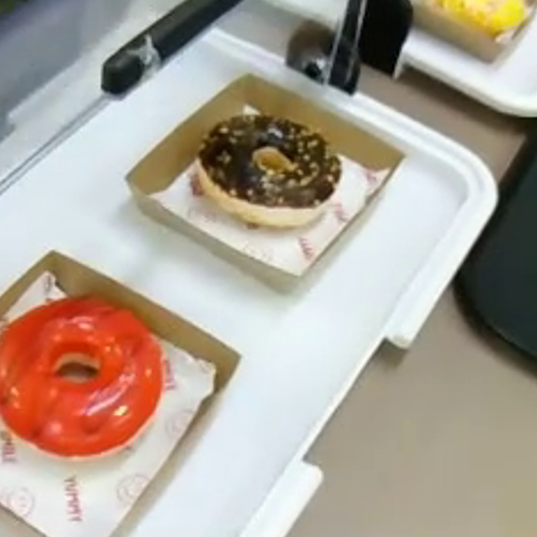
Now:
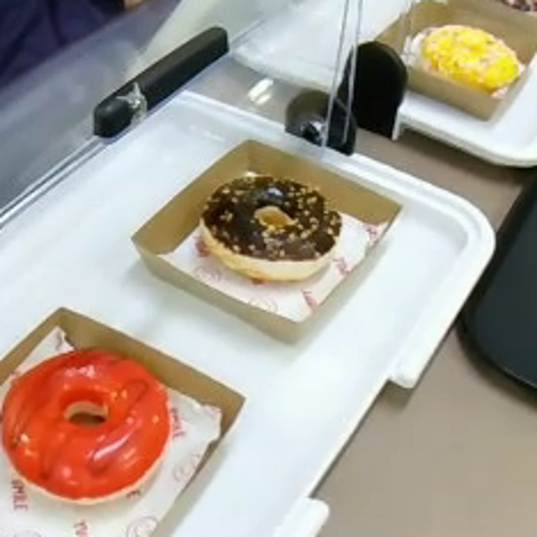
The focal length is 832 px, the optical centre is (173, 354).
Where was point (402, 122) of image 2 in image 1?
[405, 61]
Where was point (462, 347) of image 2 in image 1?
[458, 306]
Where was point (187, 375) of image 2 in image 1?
[180, 327]
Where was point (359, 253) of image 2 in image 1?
[358, 201]
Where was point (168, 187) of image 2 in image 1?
[164, 122]
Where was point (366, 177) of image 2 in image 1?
[368, 120]
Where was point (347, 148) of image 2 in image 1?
[350, 87]
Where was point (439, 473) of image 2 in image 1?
[431, 437]
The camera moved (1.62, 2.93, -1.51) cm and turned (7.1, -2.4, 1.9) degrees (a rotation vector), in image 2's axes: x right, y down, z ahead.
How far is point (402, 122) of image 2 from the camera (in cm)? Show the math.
In image 1: (405, 61)
Lens distortion: too large to triangulate
Depth by eye ≈ 65.8 cm
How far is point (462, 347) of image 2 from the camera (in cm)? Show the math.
In image 1: (458, 306)
Lens distortion: too large to triangulate
Depth by eye ≈ 51.9 cm
